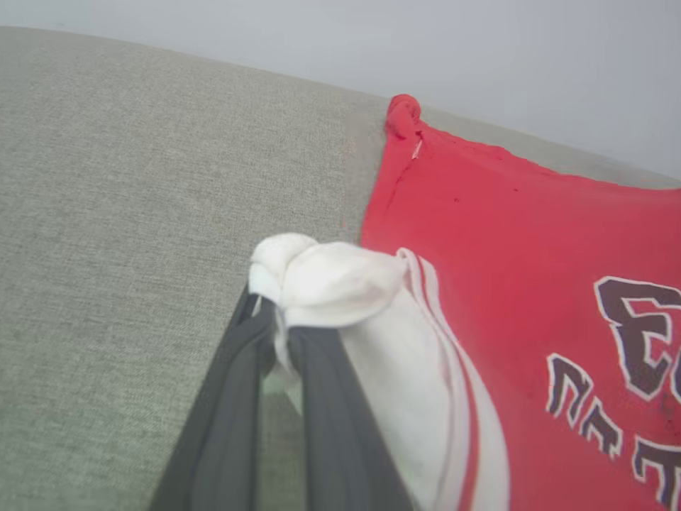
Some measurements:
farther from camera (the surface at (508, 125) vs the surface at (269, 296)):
the surface at (508, 125)
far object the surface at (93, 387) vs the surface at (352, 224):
the surface at (352, 224)
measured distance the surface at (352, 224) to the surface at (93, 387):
157 millimeters
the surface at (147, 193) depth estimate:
189 millimeters
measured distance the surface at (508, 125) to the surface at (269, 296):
654 millimeters
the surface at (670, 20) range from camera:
504 millimeters
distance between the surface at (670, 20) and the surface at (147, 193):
724 millimeters
